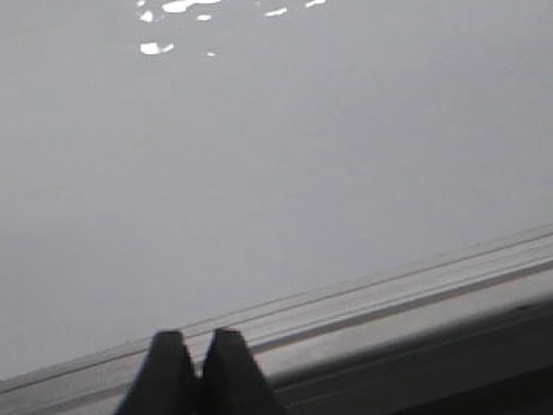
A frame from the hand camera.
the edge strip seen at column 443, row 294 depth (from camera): 0.192 metres.
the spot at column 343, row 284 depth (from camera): 0.199 metres.
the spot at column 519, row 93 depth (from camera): 0.216 metres.
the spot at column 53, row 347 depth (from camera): 0.187 metres.
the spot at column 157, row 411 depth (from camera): 0.088 metres.
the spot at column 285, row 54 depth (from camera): 0.210 metres.
